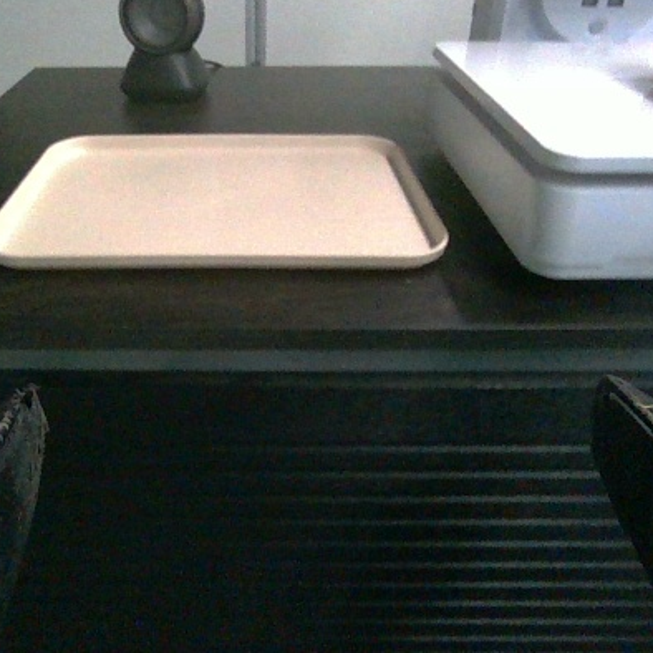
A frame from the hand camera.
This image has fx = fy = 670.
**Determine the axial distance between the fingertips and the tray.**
about 37.8 cm

